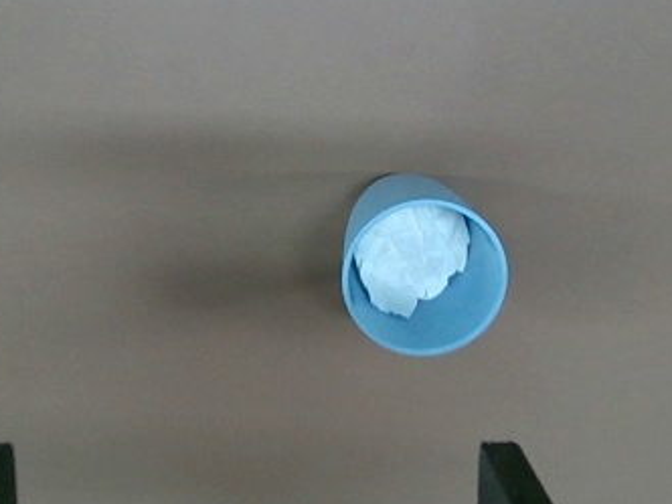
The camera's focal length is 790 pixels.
> Checking alignment with the slate cup at (x=470, y=306): does the arm go left or right?
Hmm, right.
> Please estimate how far the slate cup at (x=470, y=306) lies ahead of the gripper tips along its pointing axis.
About 0.233 m.
